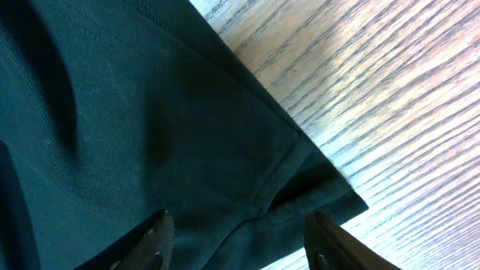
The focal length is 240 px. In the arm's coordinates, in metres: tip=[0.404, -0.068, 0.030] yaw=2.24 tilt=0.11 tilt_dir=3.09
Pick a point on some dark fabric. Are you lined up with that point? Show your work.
Dark fabric: pixel (147, 130)
Going straight down, the gripper lands at: (233, 180)
Gap right in the image: about -0.041 m
Gap up in the image: about 0.027 m
Image right, in the arm's axes = (cos(yaw), sin(yaw)) = (cos(2.24), sin(2.24)) = (-0.620, 0.784)
Image up, in the arm's axes = (-sin(yaw), cos(yaw)) = (-0.784, -0.620)
Move = gap right * image right + gap up * image up = -0.041 * (-0.620, 0.784) + 0.027 * (-0.784, -0.620) = (0.004, -0.049) m
Goal = tip + move = (0.404, -0.068) + (0.004, -0.049) = (0.408, -0.117) m
Distance to move = sqrt(0.004^2 + (-0.049)^2) = 0.049 m
Lined up (within 0.02 m)? 0.049 >= 0.02, so no
